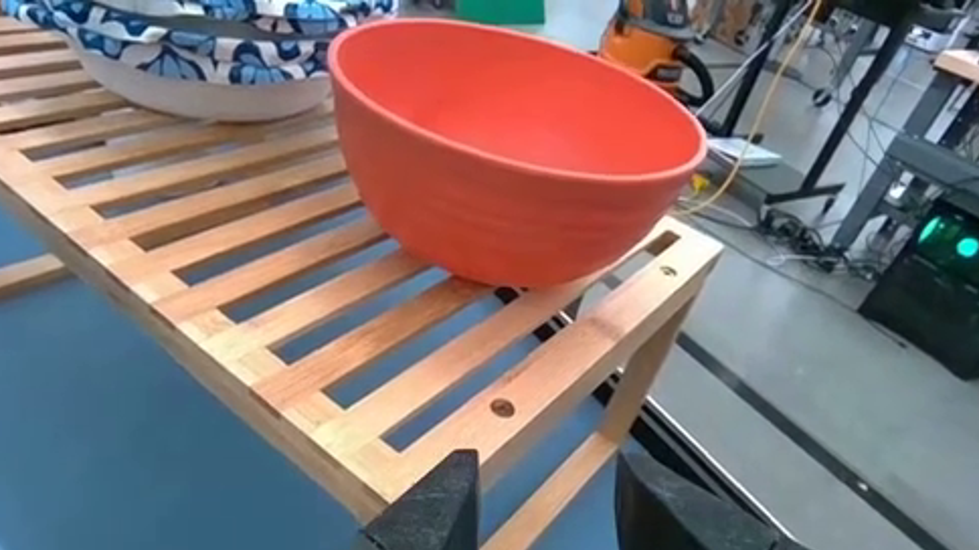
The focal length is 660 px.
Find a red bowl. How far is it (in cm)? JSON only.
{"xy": [567, 144], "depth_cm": 33.4}
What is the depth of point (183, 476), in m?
0.378
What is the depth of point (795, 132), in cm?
376.5
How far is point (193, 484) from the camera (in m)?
0.375
